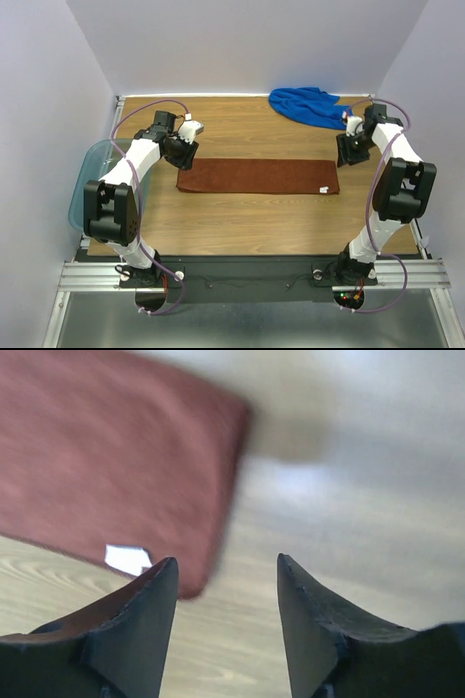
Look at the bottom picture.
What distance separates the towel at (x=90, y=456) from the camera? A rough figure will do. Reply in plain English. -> The towel at (x=90, y=456) lies at roughly 21cm from the camera.
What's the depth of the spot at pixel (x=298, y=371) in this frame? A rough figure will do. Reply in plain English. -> In camera coordinates, the spot at pixel (x=298, y=371) has a depth of 16cm.
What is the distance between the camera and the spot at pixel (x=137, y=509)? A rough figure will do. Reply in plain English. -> In camera coordinates, the spot at pixel (x=137, y=509) has a depth of 22cm.
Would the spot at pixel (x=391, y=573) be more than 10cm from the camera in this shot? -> Yes
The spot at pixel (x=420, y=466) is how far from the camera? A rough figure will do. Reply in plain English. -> From the viewpoint of this photo, the spot at pixel (x=420, y=466) is 18cm away.
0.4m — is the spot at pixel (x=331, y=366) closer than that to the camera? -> Yes
